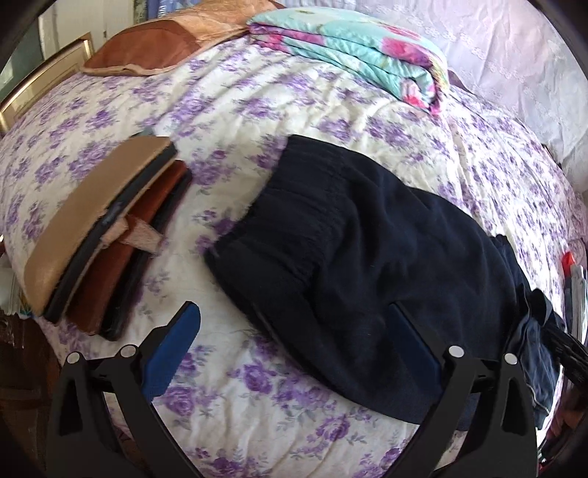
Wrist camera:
**Can you estimate how far the purple-flowered sheet near [239, 110] is from the spot at pixel [356, 154]? No need to be exact. Use a full sentence.**
A string stretched from the spot at pixel [356, 154] to the purple-flowered sheet near [239, 110] would measure 15 cm.

**What's the distance from my viewpoint to the spot at pixel [203, 352]? No need to be exact. Use a full sentence.**
The distance from the camera to the spot at pixel [203, 352] is 11 cm.

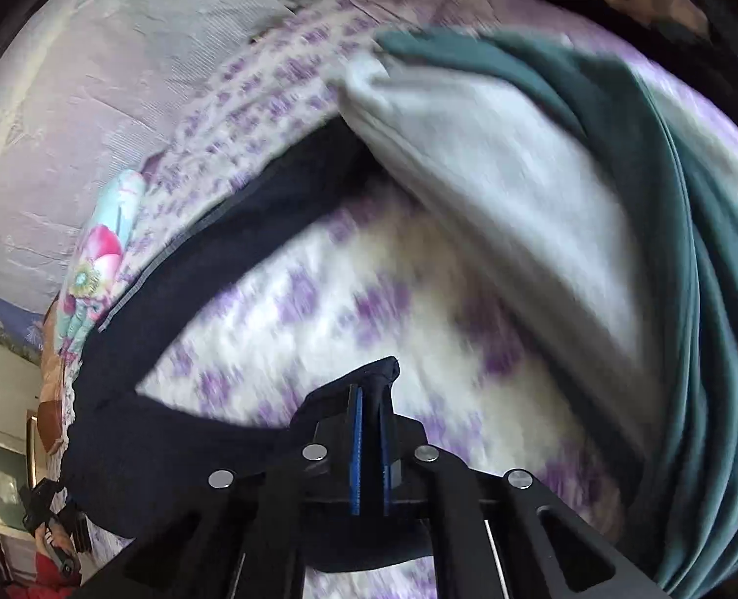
**Can you estimate how far the bedspread near [369, 303] is from the grey garment near [491, 180]? No need to be exact. Use a full sentence.**
A string stretched from the grey garment near [491, 180] to the bedspread near [369, 303] would measure 10 cm.

**What's the distance from my viewpoint to the grey garment near [491, 180]? No need to be exact. Use a full sentence.**
The distance from the camera to the grey garment near [491, 180] is 11 cm.

